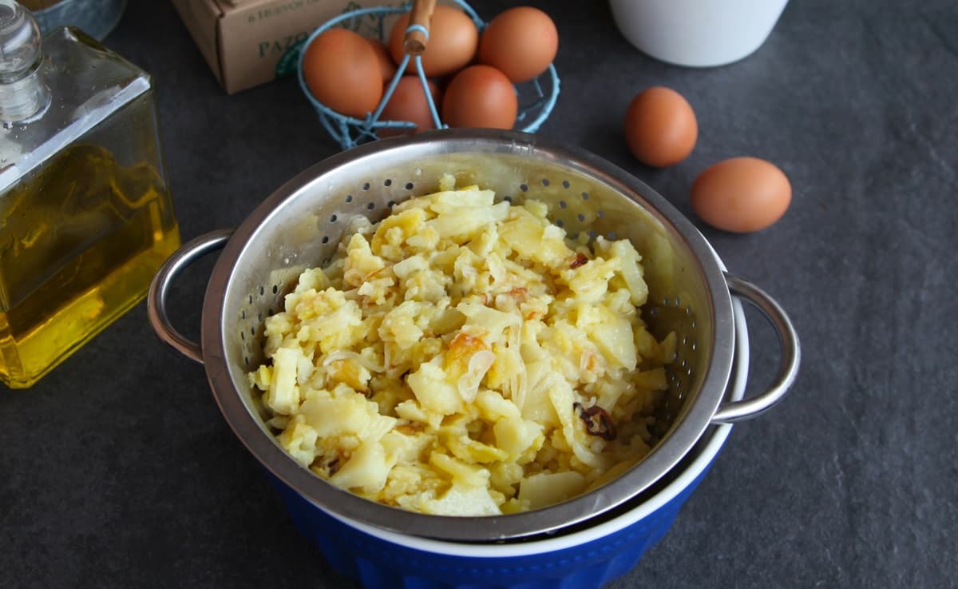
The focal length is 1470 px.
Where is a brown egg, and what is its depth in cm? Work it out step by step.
Position in the image: (742, 195)
Opposite edges: (691, 197), (790, 191)
Span in the image = sqrt((790 - 691)**2 + (197 - 191)**2) = 99 px
True span ~ 5.6 cm
Depth = focal length * true span / span in the image = 1470 * 5.6 / 99 = 83.2 cm
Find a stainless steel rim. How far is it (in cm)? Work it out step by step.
Position in the image: (469, 525)
Opposite edges: (205, 352), (734, 344)
Span in the image = sqrt((734 - 205)**2 + (352 - 344)**2) = 529 px
True span ~ 22.2 cm
Depth = focal length * true span / span in the image = 1470 * 22.2 / 529 = 61.7 cm
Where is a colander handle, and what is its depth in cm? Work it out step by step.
Position in the image: (786, 354)
Opposite edges: (760, 413), (767, 295)
Span in the image = sqrt((767 - 760)**2 + (413 - 295)**2) = 118 px
True span ~ 5.2 cm
Depth = focal length * true span / span in the image = 1470 * 5.2 / 118 = 64.8 cm
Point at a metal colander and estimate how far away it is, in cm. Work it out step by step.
Position in the image: (512, 177)
Opposite edges: (158, 273), (790, 326)
Span in the image = sqrt((790 - 158)**2 + (326 - 273)**2) = 634 px
True span ~ 29.6 cm
Depth = focal length * true span / span in the image = 1470 * 29.6 / 634 = 68.6 cm
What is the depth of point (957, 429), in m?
0.78
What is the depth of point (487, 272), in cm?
69.4
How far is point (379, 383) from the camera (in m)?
0.67
